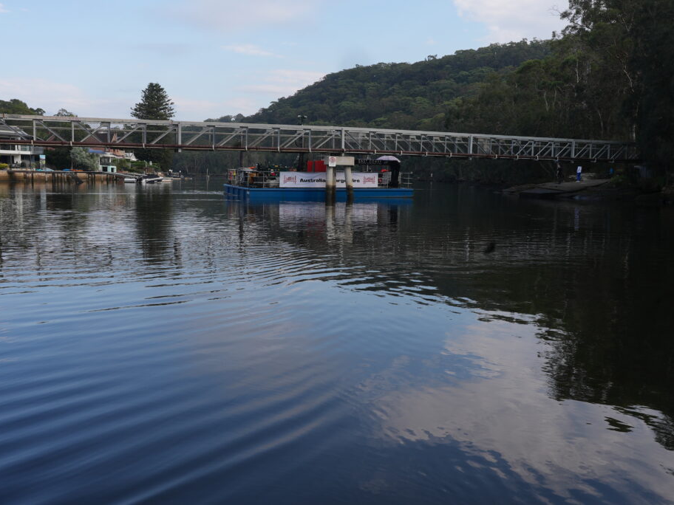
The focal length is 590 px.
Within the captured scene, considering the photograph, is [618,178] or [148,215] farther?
[618,178]

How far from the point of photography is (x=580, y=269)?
2087 cm

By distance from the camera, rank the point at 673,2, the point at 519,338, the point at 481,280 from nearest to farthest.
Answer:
the point at 519,338 → the point at 481,280 → the point at 673,2

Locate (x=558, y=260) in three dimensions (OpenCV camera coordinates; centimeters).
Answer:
(852, 32, 2289)

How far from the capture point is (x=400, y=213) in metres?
48.9

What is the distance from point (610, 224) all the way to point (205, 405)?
123 feet

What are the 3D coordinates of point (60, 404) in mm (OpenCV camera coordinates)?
(-3684, 2030, 7796)

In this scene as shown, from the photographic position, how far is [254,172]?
234 ft

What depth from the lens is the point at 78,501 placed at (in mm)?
5560

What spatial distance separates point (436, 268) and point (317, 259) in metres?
4.38

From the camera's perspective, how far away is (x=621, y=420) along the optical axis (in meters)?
7.96

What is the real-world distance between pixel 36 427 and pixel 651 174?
8253cm

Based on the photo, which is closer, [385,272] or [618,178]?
[385,272]

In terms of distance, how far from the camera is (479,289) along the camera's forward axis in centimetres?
1700

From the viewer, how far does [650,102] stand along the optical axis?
63376mm

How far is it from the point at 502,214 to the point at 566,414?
42.8 meters

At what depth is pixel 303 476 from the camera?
6206 millimetres

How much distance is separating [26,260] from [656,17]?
220 ft

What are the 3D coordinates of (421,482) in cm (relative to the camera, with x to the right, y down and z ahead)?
(89, 241, 621)

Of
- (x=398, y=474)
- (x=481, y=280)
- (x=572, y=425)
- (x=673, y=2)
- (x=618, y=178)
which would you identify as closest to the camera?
(x=398, y=474)

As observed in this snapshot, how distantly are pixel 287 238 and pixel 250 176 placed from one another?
146 ft

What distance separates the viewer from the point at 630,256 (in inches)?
957

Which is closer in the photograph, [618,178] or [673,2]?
[673,2]
